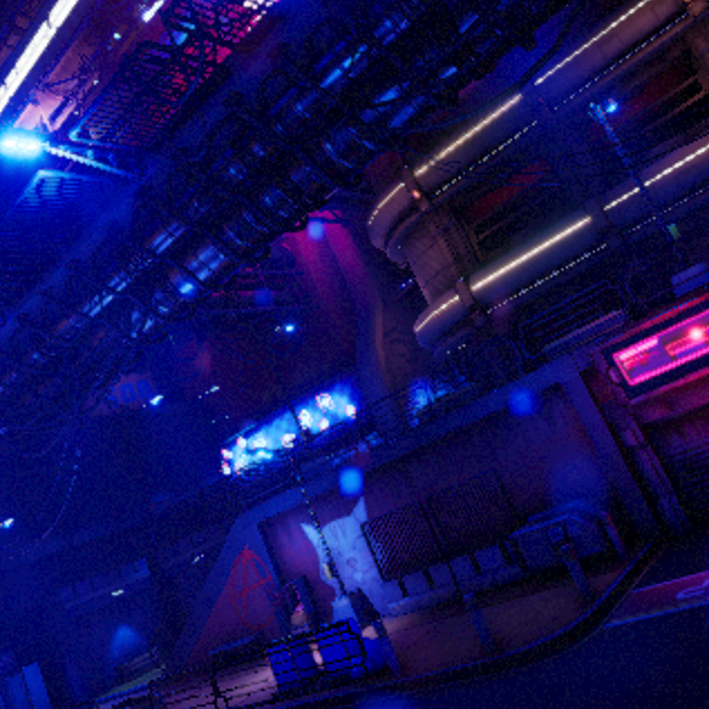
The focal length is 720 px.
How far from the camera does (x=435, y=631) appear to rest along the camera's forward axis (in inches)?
669

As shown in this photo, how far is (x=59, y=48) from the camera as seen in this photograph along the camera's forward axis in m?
48.8

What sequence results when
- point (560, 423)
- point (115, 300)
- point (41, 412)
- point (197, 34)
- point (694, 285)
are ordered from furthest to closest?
point (41, 412), point (115, 300), point (560, 423), point (694, 285), point (197, 34)

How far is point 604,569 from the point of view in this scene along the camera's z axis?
15958 mm

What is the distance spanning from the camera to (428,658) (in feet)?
48.5

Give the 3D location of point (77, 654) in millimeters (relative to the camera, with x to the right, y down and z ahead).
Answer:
(-13124, 14081, 33642)

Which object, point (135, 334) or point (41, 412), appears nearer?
point (135, 334)

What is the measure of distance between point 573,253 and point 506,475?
7.95 metres

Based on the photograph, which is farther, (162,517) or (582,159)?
(162,517)

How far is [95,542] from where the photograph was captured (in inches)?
1449

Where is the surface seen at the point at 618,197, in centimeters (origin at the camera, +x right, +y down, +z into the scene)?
(796, -478, 2188)

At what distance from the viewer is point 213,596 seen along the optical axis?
2634 centimetres

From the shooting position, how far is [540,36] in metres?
24.0

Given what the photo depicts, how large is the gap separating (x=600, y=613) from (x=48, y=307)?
1673 cm

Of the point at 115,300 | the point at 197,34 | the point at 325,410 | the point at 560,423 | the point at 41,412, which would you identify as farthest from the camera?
the point at 325,410

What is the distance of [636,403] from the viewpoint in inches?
668

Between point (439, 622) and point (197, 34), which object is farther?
point (439, 622)

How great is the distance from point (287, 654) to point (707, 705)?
10.9 m

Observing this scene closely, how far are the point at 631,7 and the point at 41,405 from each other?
2257 centimetres

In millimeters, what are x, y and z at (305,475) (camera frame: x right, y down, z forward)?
(-1717, 4078, 24407)

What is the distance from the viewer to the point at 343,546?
22938mm

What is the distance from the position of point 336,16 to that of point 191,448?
33344 millimetres

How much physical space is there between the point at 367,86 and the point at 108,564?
99.2 feet
